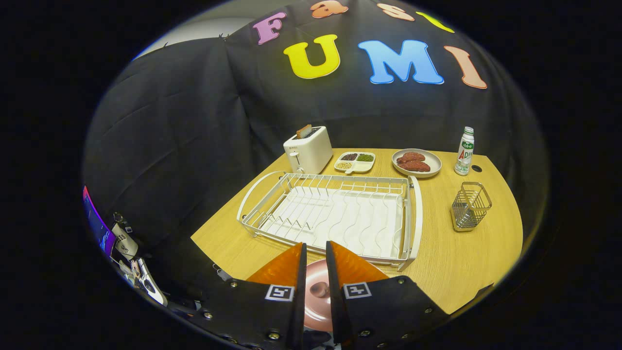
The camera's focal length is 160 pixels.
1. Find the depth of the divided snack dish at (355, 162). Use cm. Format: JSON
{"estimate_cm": 62.8}
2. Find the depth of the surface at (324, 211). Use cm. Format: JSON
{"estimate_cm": 42.7}
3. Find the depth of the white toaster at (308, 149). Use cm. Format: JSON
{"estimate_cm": 55.5}
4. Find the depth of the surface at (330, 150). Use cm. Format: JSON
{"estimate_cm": 71.8}
